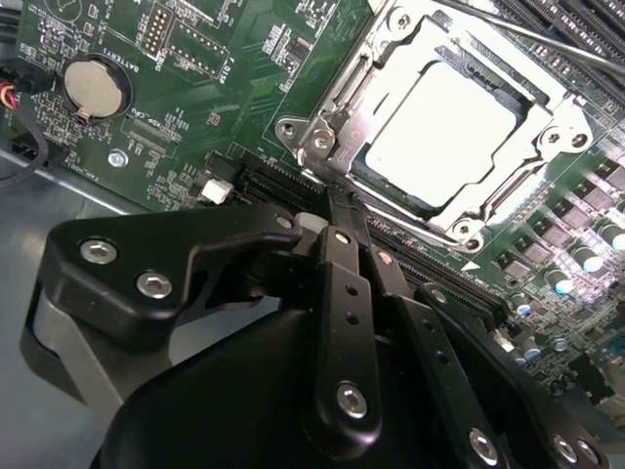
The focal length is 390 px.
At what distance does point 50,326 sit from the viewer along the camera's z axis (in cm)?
7.0

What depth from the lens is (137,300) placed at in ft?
0.21

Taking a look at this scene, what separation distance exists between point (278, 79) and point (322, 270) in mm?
76

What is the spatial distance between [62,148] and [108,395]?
0.13 meters

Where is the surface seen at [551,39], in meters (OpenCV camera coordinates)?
(0.079, -0.063, 0.125)

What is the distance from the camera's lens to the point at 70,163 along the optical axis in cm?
15.7

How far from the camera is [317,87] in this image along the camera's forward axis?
138 mm

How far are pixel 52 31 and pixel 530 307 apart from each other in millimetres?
227

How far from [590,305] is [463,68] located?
0.444 ft

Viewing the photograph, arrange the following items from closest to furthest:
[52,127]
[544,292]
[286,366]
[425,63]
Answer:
1. [286,366]
2. [425,63]
3. [52,127]
4. [544,292]

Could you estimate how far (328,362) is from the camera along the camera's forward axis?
6.8 centimetres

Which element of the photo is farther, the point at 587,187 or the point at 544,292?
the point at 544,292

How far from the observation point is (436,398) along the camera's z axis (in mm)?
71

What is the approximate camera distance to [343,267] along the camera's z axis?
0.328 feet

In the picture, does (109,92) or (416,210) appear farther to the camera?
(416,210)

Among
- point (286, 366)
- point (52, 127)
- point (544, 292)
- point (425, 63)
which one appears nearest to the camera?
point (286, 366)

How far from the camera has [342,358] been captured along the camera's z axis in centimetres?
7.0

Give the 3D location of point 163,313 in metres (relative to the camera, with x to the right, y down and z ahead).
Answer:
(-0.025, 0.014, 0.067)

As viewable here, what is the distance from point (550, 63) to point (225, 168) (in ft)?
0.38

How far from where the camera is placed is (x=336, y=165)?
145 millimetres

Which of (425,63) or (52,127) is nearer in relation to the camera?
(425,63)

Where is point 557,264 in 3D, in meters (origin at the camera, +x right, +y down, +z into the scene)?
(0.111, 0.014, 0.174)
